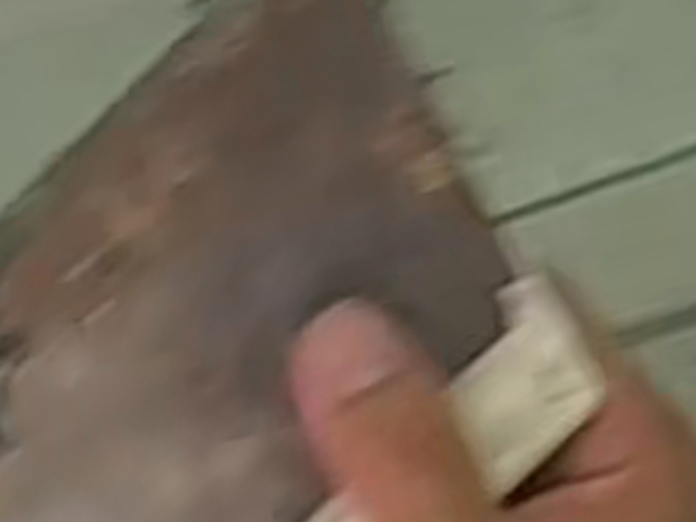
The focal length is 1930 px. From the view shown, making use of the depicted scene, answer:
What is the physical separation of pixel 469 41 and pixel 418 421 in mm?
218

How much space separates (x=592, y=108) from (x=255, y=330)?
0.656 feet

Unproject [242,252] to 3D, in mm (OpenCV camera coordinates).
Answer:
(-19, -1, 352)

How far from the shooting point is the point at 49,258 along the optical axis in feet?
1.166

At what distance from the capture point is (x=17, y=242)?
35.6 centimetres

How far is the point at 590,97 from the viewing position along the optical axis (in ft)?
1.731

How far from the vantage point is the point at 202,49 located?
0.349 m

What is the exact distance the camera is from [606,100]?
20.75 inches

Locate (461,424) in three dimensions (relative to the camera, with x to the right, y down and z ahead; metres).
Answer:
(0.021, 0.030, 0.348)

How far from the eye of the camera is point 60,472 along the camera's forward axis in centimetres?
36.0

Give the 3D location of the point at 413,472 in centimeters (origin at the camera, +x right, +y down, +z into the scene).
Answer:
(1.2, 3.7, 34.1)

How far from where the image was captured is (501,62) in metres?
0.536

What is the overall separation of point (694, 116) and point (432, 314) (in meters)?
0.193

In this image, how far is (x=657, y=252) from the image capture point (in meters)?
0.507

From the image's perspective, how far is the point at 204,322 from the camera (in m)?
0.355
